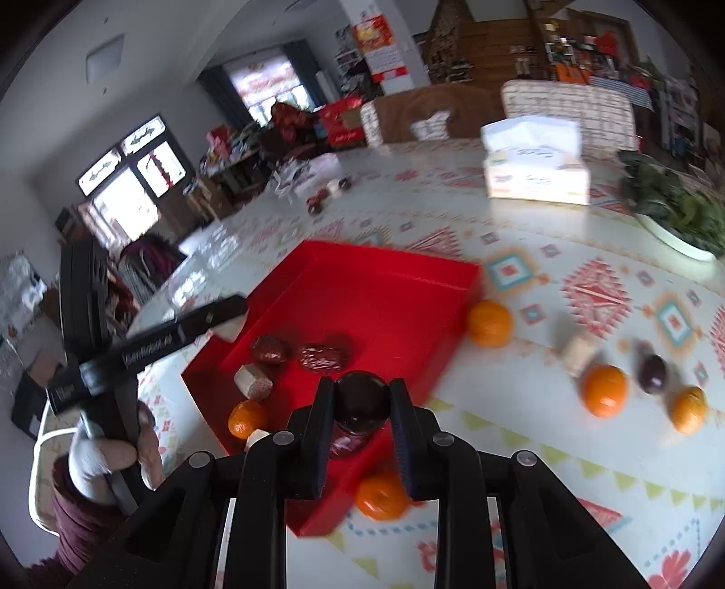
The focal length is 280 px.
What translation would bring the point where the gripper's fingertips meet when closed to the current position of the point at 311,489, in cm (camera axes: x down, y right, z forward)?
(1.2, -1.4, -6.4)

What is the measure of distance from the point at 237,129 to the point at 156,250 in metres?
4.895

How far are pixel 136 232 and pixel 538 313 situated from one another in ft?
17.120

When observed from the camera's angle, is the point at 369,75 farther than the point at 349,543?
Yes

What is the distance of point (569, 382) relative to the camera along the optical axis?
0.496ft

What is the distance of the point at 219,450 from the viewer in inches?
8.86

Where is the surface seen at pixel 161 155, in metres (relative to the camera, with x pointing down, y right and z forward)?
(-2.769, -3.475, 3.390)

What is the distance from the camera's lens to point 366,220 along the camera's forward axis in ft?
1.314

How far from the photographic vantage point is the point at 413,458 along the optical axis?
0.072m

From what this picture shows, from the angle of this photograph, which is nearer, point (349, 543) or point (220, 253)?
point (349, 543)

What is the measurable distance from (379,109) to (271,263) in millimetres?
747

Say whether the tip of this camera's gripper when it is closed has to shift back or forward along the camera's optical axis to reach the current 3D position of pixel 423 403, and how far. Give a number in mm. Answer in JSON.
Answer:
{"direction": "forward", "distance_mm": 60}

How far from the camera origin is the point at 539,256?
0.764ft

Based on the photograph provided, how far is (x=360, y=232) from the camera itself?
0.384m

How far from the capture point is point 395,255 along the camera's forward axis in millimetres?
266

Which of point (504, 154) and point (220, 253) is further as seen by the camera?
point (220, 253)

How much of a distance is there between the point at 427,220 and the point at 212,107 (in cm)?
590.5

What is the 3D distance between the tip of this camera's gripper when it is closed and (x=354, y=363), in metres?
0.106

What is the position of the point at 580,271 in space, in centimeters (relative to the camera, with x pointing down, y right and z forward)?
(-4.0, 21.2, 20.1)

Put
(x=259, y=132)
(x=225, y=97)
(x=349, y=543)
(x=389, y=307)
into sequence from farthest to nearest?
(x=225, y=97)
(x=259, y=132)
(x=389, y=307)
(x=349, y=543)

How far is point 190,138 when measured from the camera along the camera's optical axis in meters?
3.680

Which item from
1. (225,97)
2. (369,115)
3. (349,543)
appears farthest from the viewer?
(225,97)

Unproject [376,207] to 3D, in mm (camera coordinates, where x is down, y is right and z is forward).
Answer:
(-167, 29, 419)

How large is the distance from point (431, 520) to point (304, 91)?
7.402m

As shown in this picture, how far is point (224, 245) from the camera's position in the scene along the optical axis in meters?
0.609

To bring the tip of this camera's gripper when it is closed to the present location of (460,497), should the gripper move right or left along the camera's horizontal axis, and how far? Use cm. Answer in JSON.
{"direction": "right", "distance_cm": 2.4}

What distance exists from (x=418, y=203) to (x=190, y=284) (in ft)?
1.641
